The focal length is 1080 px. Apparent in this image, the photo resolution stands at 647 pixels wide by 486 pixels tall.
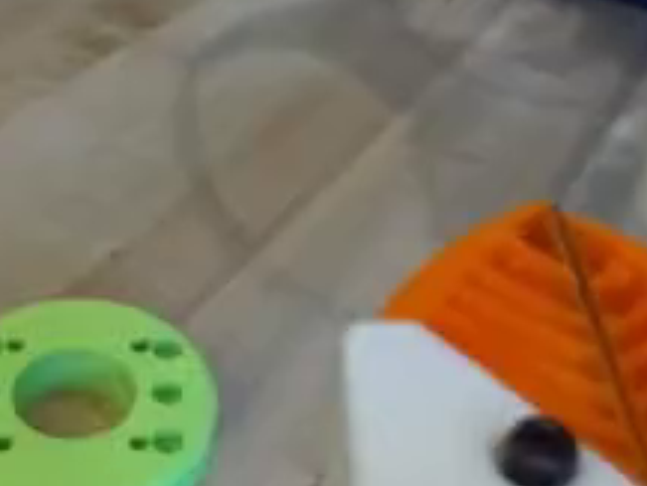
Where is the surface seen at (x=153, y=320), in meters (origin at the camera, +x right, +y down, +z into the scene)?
(-0.058, 0.026, 0.370)

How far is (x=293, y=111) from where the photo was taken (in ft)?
1.690

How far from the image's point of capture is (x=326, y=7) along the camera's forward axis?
603 millimetres

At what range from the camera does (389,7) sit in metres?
0.613

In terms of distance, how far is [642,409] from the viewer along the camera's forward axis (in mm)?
130

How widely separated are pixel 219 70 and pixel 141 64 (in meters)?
0.038

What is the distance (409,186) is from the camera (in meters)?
0.483

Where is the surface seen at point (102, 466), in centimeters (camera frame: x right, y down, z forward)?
(-6.5, 6.6, 32.2)

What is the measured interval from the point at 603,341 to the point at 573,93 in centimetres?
44.6

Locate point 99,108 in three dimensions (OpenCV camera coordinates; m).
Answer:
(-0.103, -0.062, 0.495)

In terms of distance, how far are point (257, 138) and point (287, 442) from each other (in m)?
0.176

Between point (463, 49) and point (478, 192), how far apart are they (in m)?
0.130

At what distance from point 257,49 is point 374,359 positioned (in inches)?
17.58

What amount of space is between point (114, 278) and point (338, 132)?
0.474ft

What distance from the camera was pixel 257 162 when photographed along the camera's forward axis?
481mm

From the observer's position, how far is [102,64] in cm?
52.4

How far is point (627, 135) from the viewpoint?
21.24 inches

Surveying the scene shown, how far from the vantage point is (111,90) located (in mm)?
507
